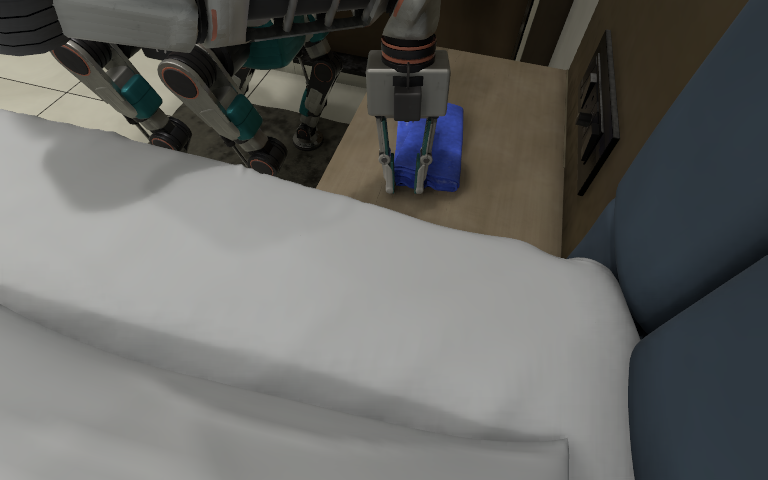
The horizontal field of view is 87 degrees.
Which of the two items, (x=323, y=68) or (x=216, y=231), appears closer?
(x=216, y=231)

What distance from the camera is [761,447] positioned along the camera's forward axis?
15.6 cm

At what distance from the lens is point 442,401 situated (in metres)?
0.251

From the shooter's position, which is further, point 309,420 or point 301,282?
point 301,282

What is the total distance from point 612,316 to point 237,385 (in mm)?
258

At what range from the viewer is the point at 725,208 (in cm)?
21.9

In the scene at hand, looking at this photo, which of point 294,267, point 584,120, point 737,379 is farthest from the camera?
point 584,120

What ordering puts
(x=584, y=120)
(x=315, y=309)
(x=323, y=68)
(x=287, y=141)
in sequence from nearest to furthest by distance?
(x=315, y=309)
(x=584, y=120)
(x=323, y=68)
(x=287, y=141)

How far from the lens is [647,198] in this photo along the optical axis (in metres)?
0.298

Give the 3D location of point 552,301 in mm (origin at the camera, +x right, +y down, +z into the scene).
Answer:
(122, 45, 293)

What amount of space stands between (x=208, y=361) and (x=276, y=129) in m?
1.173

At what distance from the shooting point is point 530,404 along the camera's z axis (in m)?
0.251

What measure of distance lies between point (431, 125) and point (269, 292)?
33.6 centimetres

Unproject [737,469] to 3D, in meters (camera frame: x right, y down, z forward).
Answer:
(0.144, 0.094, 0.165)

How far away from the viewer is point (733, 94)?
228 mm

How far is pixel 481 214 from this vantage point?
0.604m

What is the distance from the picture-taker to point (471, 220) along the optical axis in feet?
1.959

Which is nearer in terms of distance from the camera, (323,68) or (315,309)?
(315,309)

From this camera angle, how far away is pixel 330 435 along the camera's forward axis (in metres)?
0.186

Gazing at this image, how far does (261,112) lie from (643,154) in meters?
1.271

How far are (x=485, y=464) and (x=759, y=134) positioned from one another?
8.44 inches

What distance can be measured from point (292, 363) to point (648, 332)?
25.5 centimetres

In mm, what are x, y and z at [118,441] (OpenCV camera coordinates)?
(-103, 78, 158)
